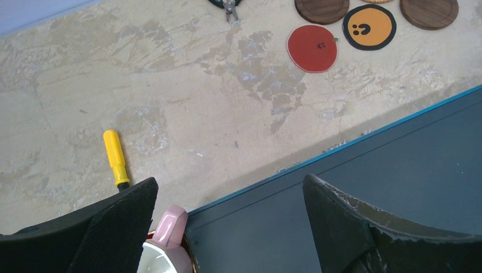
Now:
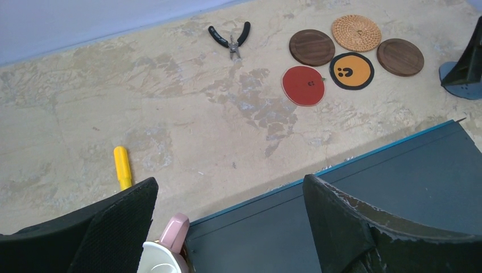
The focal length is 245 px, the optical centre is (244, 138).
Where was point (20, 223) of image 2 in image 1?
[14, 216]
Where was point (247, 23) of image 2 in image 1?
out of view
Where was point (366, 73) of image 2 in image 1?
[386, 28]
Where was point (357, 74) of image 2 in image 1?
[376, 30]
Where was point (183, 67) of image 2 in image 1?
[174, 35]
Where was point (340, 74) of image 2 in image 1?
[356, 32]
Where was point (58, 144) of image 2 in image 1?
[45, 131]
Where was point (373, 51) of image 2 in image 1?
[395, 1]
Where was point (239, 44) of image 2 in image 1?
[236, 3]
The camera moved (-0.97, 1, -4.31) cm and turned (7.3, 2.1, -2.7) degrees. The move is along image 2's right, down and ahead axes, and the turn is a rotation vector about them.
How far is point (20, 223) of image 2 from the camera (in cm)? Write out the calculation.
Match in image 1: (14, 216)
Lens distortion: small
With the camera's turn undone = (14, 216) rotated by (-7.3, -2.1, 2.7) degrees = (-20, 243)
Parallax in x = -20 - 20 = -40 px
Pixels from centre = -20 - 244 = -264 px
Depth = (focal length * move right - pixels from centre * move ahead) / parallax = (245 * (-0.97) - (-264) * (-4.31)) / (-40) = (-237.65 - 1137.84) / (-40) = -1375.49 / (-40) = 34.4 cm
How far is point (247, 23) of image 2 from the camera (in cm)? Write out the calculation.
Match in image 1: out of view, so can't triangulate
Depth by eye ≈ 48.8 cm
